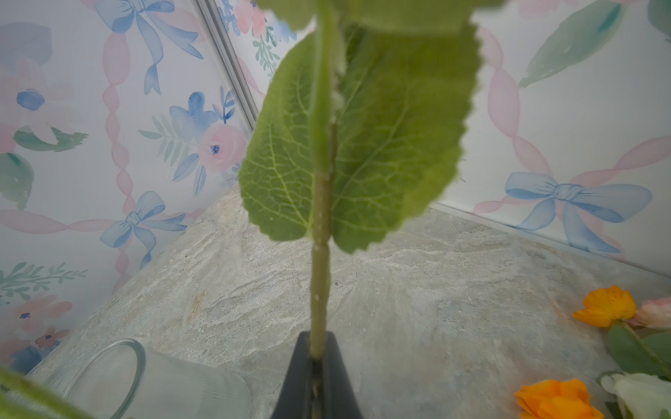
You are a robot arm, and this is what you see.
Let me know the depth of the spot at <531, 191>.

40.2 cm.

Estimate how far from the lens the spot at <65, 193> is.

40.7 cm.

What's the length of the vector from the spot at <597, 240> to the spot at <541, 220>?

6.8 cm.

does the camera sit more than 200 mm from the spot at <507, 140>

Yes.

